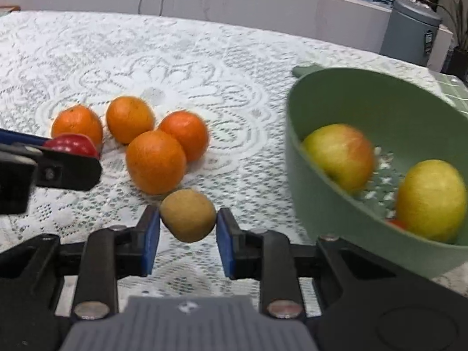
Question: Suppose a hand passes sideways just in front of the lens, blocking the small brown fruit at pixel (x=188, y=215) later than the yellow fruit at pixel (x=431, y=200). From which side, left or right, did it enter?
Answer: right

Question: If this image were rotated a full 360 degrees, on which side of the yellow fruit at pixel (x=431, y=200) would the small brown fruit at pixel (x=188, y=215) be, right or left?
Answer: left

